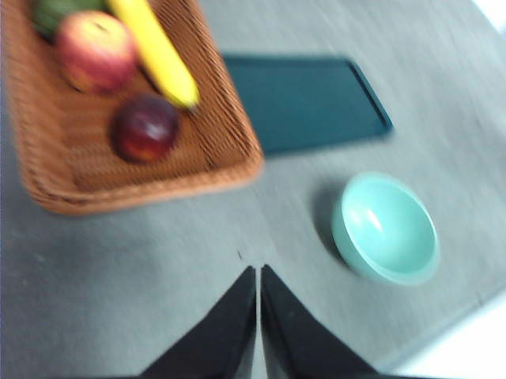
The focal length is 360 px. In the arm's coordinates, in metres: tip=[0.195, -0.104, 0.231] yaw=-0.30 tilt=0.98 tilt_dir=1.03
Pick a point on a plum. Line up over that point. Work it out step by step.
Plum: at (144, 129)
Where the gripper would land: (172, 363)
Error right in the picture ≈ -0.057 m
Error up in the picture ≈ 0.171 m
Picture right, in the arm's axes = (cos(yaw), sin(yaw)) = (cos(-0.30), sin(-0.30)) = (0.955, -0.296)
Picture up, in the arm's axes = (-sin(yaw), cos(yaw)) = (0.296, 0.955)
Move = error right * picture right + error up * picture up = -0.057 * (0.955, -0.296) + 0.171 * (0.296, 0.955) = (-0.004, 0.180) m
New position = tip + move = (0.195, -0.104) + (-0.004, 0.180) = (0.191, 0.076) m
Length of the move = sqrt((-0.004)^2 + 0.180^2) = 0.180 m
Already lined up (within 0.02 m)? 0.180 >= 0.02, so no
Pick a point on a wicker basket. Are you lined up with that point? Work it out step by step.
Wicker basket: at (238, 134)
Where the gripper would land: (172, 363)
Error right in the picture ≈ 0.029 m
Error up in the picture ≈ 0.200 m
Picture right, in the arm's axes = (cos(yaw), sin(yaw)) = (cos(-0.30), sin(-0.30)) = (0.955, -0.296)
Picture up, in the arm's axes = (-sin(yaw), cos(yaw)) = (0.296, 0.955)
Move = error right * picture right + error up * picture up = 0.029 * (0.955, -0.296) + 0.200 * (0.296, 0.955) = (0.087, 0.182) m
New position = tip + move = (0.195, -0.104) + (0.087, 0.182) = (0.282, 0.078) m
Length of the move = sqrt(0.087^2 + 0.182^2) = 0.202 m
Lined up (within 0.02 m)? 0.202 >= 0.02, so no
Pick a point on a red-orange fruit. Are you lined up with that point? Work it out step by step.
Red-orange fruit: at (96, 49)
Where the gripper would land: (172, 363)
Error right in the picture ≈ -0.110 m
Error up in the picture ≈ 0.237 m
Picture right, in the arm's axes = (cos(yaw), sin(yaw)) = (cos(-0.30), sin(-0.30)) = (0.955, -0.296)
Picture up, in the arm's axes = (-sin(yaw), cos(yaw)) = (0.296, 0.955)
Move = error right * picture right + error up * picture up = -0.110 * (0.955, -0.296) + 0.237 * (0.296, 0.955) = (-0.035, 0.259) m
New position = tip + move = (0.195, -0.104) + (-0.035, 0.259) = (0.160, 0.155) m
Length of the move = sqrt((-0.035)^2 + 0.259^2) = 0.261 m
Lined up (within 0.02 m)? 0.261 >= 0.02, so no
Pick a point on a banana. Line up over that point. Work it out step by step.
Banana: at (156, 51)
Where the gripper would land: (172, 363)
Error right in the picture ≈ -0.062 m
Error up in the picture ≈ 0.283 m
Picture right, in the arm's axes = (cos(yaw), sin(yaw)) = (cos(-0.30), sin(-0.30)) = (0.955, -0.296)
Picture up, in the arm's axes = (-sin(yaw), cos(yaw)) = (0.296, 0.955)
Move = error right * picture right + error up * picture up = -0.062 * (0.955, -0.296) + 0.283 * (0.296, 0.955) = (0.025, 0.289) m
New position = tip + move = (0.195, -0.104) + (0.025, 0.289) = (0.220, 0.185) m
Length of the move = sqrt(0.025^2 + 0.289^2) = 0.290 m
Already lined up (within 0.02 m)? 0.290 >= 0.02, so no
